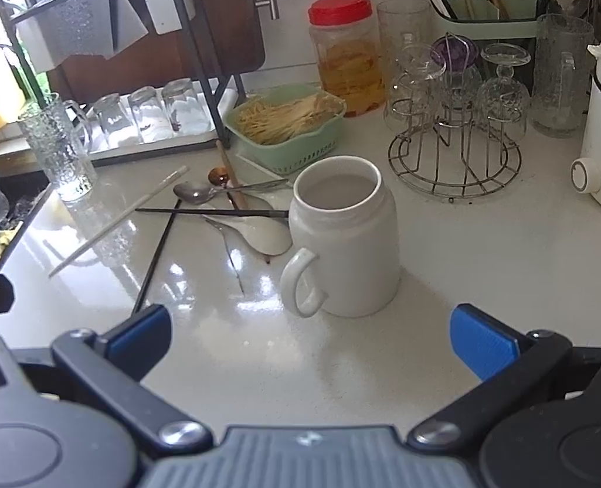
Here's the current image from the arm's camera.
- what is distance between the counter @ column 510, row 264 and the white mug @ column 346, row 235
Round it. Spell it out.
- Nineteen centimetres
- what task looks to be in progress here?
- Probably putting utensils into the mug.
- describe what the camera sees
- A white mug sits on a glossy light counter in front of a gripper, with scattered spoons and chopsticks, a pale green basket, glassware and a red-lidded jar behind it.
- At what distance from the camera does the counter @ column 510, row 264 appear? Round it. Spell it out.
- Forty centimetres
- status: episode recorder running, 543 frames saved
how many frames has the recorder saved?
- The recorder has saved 543 frames.
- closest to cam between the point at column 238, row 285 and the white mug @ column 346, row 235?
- The white mug @ column 346, row 235
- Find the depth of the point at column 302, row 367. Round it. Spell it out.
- Thirty-seven centimetres
